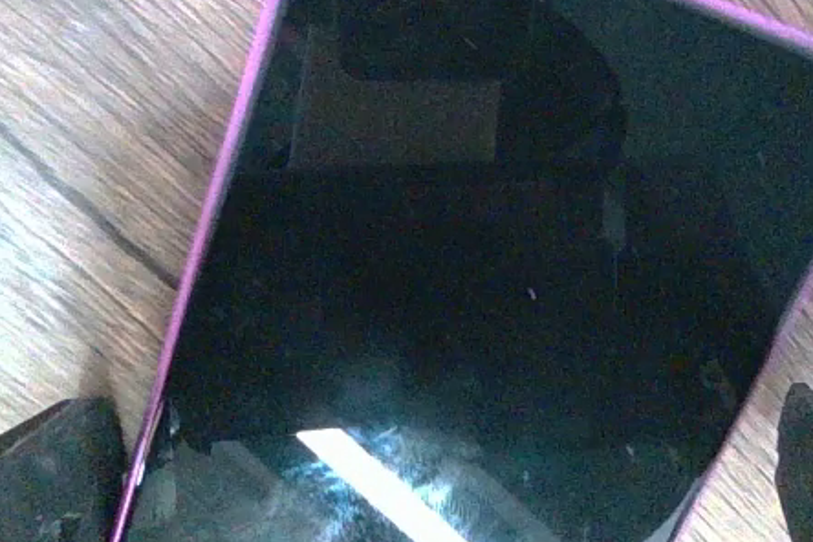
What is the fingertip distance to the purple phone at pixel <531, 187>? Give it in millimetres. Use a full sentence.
Measured from the fingertips, the purple phone at pixel <531, 187> is 37 millimetres away.
